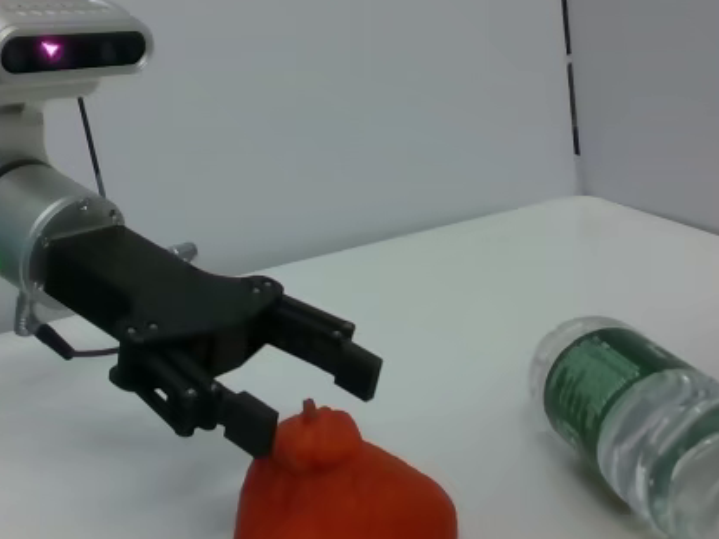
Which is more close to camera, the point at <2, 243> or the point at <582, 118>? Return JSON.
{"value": "point at <2, 243>"}
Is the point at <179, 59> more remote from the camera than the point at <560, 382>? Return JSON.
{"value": true}
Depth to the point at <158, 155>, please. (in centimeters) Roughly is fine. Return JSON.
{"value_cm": 83}
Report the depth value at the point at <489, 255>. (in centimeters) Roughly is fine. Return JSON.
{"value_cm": 81}
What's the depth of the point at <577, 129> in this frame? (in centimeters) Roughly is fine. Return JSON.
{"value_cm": 92}
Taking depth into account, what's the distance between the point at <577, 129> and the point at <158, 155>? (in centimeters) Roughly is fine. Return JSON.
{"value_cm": 36}
